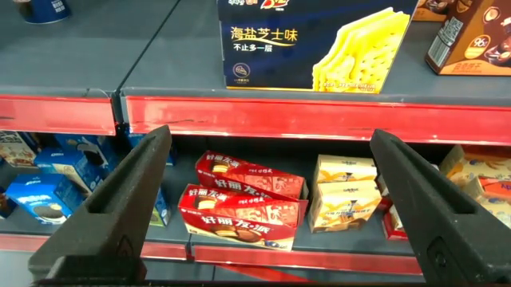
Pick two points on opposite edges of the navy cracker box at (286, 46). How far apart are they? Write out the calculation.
True size ≈ 15.8 cm
Edge pixels: (223, 46), (398, 46)
Size in the image = 398 − 223 = 175 px
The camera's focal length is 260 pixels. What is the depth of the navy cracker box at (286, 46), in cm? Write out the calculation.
Distance = focal length × true size / size in the image = 260 × 15.8 / 175 = 23.5 cm
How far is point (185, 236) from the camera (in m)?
0.588
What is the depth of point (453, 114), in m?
0.266
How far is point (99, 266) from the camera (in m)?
0.061
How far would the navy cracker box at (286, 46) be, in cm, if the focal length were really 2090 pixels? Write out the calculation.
Distance = focal length × true size / size in the image = 2090 × 15.8 / 175 = 188.7 cm
